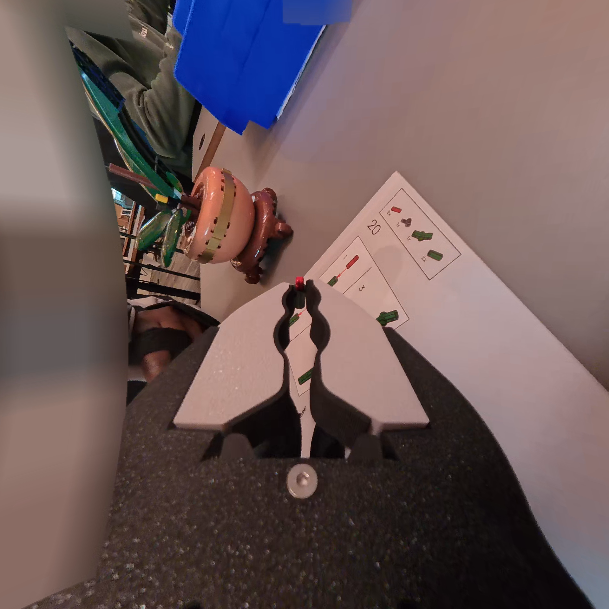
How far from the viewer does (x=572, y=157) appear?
0.090 meters

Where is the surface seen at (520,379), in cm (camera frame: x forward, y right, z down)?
(8.8, 7.4, 2.6)

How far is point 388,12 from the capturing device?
0.177 meters

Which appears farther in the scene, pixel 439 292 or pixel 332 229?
pixel 332 229

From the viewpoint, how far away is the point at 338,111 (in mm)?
203

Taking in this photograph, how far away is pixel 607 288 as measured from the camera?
78mm

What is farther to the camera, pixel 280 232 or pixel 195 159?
pixel 195 159

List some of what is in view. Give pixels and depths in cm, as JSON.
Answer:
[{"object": "booklet", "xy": [461, 329], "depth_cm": 10.7}, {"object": "red pin", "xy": [299, 280], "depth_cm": 13.1}, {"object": "pot", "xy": [219, 219], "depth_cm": 19.2}, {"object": "table", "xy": [461, 115], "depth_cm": 12.4}, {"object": "blue bin", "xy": [237, 59], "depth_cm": 23.6}]

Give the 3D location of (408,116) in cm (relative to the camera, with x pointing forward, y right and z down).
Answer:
(14.9, 6.1, -11.0)

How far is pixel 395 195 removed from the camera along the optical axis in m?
0.146

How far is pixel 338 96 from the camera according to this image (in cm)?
20.7

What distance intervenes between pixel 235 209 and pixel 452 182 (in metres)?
0.147

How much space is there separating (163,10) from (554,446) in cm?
132.6

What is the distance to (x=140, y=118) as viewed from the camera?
24.22 inches

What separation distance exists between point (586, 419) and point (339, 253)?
0.135m

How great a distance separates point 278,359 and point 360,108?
0.637 ft

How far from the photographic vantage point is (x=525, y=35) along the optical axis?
4.25 inches

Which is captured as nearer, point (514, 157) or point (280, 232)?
point (514, 157)
